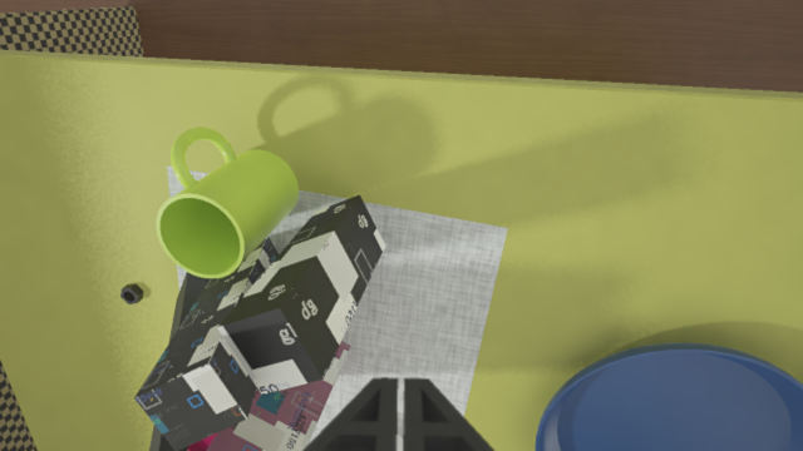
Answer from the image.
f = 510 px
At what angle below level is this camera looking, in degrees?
63 deg.

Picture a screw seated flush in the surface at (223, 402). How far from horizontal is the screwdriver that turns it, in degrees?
72 deg.

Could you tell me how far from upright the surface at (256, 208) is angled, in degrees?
0 deg.

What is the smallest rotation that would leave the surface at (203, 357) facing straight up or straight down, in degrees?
90 deg.

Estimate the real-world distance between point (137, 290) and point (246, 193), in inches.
9.7 inches.

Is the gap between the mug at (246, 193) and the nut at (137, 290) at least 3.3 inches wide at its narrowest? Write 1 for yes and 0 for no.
1

